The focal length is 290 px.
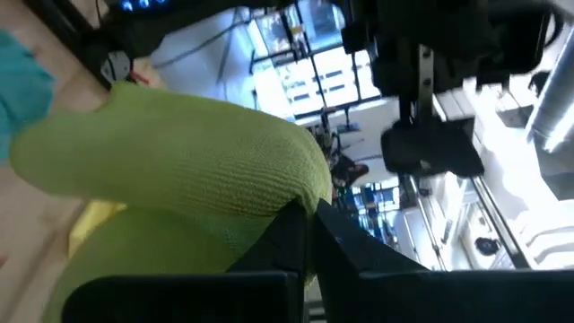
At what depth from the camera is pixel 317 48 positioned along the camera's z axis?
15.612 feet

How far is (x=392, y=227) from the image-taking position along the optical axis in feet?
16.998

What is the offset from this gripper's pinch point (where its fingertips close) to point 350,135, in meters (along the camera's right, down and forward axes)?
(1.065, -0.432, 4.746)

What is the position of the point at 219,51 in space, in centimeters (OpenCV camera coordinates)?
(-83.0, -135.8, 364.7)

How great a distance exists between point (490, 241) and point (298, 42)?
4.078m

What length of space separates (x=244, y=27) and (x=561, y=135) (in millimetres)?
4380

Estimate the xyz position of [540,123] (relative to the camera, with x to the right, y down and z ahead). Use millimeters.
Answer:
(1956, -280, 2211)

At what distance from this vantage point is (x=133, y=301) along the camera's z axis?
0.034m

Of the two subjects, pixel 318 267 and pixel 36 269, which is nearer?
pixel 318 267

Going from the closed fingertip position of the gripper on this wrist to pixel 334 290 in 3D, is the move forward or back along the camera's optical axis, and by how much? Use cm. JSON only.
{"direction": "back", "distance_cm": 3.4}

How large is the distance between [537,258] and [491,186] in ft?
2.666

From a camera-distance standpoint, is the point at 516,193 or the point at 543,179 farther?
the point at 516,193

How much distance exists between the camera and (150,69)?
773 millimetres

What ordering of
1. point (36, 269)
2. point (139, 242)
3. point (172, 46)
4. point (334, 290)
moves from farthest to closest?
point (172, 46) > point (36, 269) > point (139, 242) > point (334, 290)

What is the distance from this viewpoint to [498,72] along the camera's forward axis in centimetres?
21.6

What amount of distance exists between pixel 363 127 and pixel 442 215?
6.844ft

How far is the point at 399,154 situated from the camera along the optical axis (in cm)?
21.1

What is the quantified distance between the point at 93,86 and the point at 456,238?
566.8 cm

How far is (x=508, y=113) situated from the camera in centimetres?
279.9

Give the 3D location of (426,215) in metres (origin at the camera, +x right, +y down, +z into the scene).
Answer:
(2.475, 0.981, 5.093)

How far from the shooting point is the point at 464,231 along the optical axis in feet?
15.944

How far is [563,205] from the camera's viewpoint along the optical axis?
220.2 centimetres

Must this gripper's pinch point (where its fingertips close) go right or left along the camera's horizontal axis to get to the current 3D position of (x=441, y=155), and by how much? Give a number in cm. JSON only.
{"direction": "right", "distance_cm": 9.8}

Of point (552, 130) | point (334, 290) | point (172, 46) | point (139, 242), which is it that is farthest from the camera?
point (172, 46)

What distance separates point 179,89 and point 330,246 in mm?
2742

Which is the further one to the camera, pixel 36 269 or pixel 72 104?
pixel 72 104

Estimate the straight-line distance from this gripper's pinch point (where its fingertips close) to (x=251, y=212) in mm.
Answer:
25
